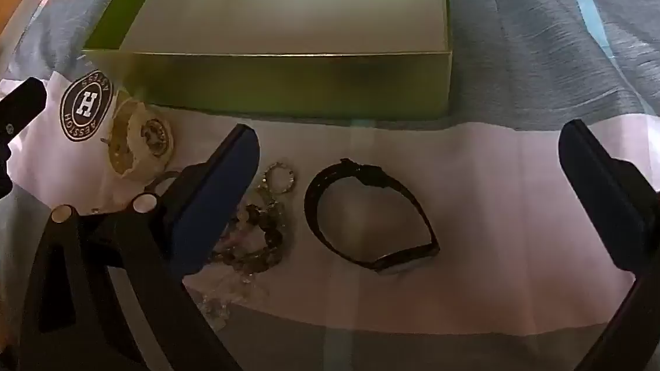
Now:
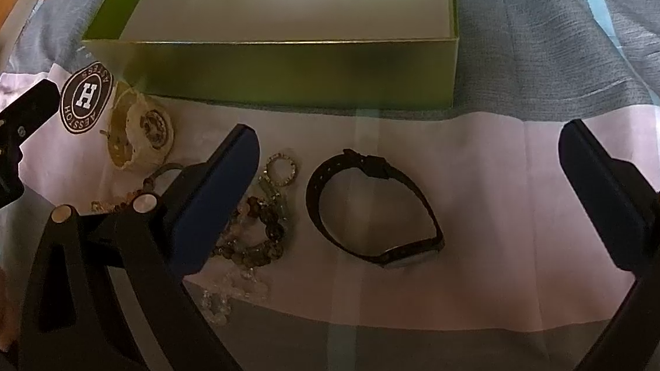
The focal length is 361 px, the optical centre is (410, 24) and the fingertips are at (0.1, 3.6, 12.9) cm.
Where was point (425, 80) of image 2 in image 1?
[420, 91]
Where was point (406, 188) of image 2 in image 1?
[402, 196]
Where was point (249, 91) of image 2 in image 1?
[247, 102]
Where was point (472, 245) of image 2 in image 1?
[466, 251]
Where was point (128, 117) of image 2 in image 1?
[129, 126]
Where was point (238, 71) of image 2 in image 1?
[236, 81]
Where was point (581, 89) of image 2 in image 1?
[574, 99]
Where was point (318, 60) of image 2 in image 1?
[314, 71]
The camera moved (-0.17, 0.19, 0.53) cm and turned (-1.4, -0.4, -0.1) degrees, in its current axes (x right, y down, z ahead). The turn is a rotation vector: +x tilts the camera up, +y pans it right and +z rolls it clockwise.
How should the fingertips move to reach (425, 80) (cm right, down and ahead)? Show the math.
Match in image 1: (420, 91)
Lens distortion: small
Corrected for the turn = (420, 91) rotated by (1.4, 0.4, 0.1) degrees = (422, 82)
Shift in x = 422 − 425 = -3 px, too small to triangulate
Estimated depth ≈ 19.5 cm
Right of the camera = (x − centre x) × depth ÷ focal length = (425 − 410) × 19.5 ÷ 361 = 0.8 cm
Down from the camera = (y − centre y) × depth ÷ focal length = (80 − 24) × 19.5 ÷ 361 = 3.0 cm
Offset = (right, down, depth) − fingertips = (0.8, 3.0, 19.5) − (0.1, 3.6, 12.9) = (0.7, -0.6, 6.6) cm
Would the fingertips close on that exact spot? no
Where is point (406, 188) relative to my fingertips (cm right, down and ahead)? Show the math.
Match in image 1: (402, 196)
Lens distortion: too large to triangulate
Estimated depth ≈ 19.4 cm
Right of the camera ≈ -0.2 cm
Down from the camera ≈ 9.6 cm
Offset = (right, down, depth) − fingertips = (-0.2, 9.6, 19.4) − (0.1, 3.6, 12.9) = (-0.3, 6.0, 6.5) cm
Would the fingertips close on that exact spot? no
